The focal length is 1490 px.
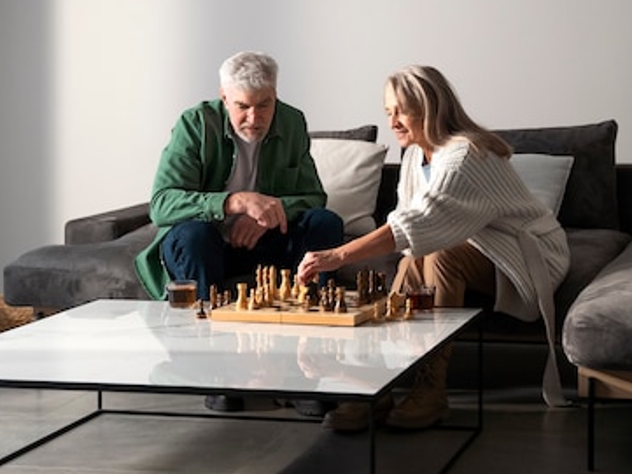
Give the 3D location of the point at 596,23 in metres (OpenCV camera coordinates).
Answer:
(1.03, -0.78, 5.42)

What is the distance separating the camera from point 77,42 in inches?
234

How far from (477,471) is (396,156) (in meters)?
2.45

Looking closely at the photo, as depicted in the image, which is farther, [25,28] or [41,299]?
[25,28]

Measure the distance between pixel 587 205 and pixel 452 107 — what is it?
118 centimetres

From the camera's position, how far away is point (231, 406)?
13.1 ft

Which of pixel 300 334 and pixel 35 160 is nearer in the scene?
pixel 300 334

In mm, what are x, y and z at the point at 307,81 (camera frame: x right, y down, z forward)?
(-34, -602, 5726)

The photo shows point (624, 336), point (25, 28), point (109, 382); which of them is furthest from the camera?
point (25, 28)

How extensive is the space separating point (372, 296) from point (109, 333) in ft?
2.08

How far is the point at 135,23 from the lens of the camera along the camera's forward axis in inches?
231

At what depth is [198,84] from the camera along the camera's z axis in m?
5.84

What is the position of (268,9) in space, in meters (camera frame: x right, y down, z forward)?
(-0.18, -0.88, 5.75)

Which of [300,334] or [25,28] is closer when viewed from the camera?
[300,334]

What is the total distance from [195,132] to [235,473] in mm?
1122

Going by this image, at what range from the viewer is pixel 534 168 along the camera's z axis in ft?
15.7

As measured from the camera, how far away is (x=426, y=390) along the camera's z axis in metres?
3.77

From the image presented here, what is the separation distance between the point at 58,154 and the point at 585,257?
8.49ft

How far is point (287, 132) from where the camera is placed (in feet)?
13.7

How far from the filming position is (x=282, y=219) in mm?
3980

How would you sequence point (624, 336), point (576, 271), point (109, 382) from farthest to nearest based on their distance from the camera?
point (576, 271) > point (624, 336) > point (109, 382)

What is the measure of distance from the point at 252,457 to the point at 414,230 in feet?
2.22

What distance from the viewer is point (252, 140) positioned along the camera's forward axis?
4.10m
